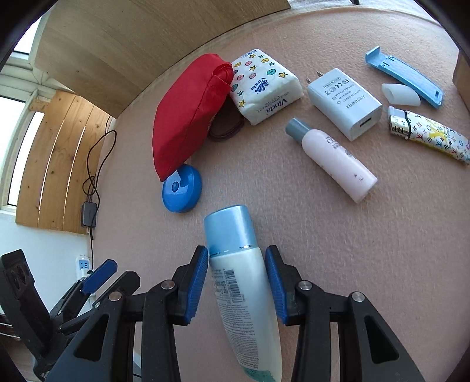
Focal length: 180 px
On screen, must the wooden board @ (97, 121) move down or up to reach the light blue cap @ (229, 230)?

down

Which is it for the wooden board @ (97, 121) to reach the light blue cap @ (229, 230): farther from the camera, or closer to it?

closer

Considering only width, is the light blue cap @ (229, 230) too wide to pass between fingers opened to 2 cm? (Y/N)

Y

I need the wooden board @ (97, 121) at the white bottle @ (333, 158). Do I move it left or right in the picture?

right

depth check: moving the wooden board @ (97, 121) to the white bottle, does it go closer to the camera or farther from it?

closer

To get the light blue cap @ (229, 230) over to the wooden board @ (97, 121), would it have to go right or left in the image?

left

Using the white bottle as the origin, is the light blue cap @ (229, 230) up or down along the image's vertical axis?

down

